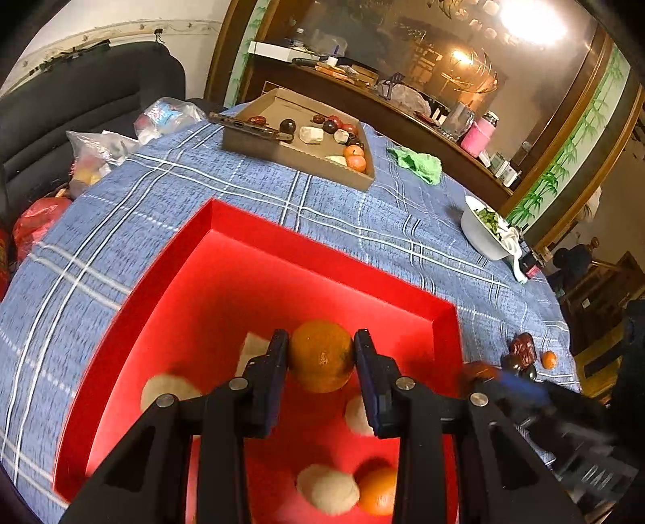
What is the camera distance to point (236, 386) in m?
0.075

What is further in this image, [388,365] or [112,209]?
[112,209]

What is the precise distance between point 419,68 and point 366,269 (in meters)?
1.007

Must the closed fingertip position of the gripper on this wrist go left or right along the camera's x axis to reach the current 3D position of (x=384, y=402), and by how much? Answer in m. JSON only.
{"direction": "right", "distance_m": 0.020}

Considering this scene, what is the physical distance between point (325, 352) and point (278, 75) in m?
1.058

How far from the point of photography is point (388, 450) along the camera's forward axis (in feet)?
0.444

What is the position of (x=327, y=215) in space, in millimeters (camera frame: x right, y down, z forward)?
(7, -62, 270)

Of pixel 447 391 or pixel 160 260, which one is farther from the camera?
pixel 447 391

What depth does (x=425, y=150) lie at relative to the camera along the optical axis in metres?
0.720

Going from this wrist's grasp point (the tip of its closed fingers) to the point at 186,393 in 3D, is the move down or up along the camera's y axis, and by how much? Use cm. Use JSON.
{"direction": "down", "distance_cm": 2.2}

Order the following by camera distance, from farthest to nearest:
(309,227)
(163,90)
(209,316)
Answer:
(163,90) > (309,227) > (209,316)

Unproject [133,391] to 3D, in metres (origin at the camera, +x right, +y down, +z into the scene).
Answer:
(-0.111, 0.071, 0.101)

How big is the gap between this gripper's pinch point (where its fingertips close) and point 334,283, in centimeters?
8.3

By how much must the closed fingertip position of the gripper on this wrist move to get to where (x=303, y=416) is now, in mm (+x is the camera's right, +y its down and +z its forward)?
(-11, 56, 4)

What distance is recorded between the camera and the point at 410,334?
0.207 m

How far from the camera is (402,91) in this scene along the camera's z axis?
0.765 metres

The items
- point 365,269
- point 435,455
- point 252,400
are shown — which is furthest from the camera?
point 365,269

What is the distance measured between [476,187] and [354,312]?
82.1 cm

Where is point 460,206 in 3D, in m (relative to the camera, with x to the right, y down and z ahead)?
(0.320, -0.150, 0.494)

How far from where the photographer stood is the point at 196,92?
0.938m

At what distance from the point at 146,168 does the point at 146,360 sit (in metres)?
0.202

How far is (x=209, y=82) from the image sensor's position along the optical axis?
88.7cm

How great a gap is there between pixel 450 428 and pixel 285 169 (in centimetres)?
28.7

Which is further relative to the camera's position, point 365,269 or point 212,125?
point 212,125

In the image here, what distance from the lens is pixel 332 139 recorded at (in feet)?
1.356

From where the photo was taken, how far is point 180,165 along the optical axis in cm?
22.0

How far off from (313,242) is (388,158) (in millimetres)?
408
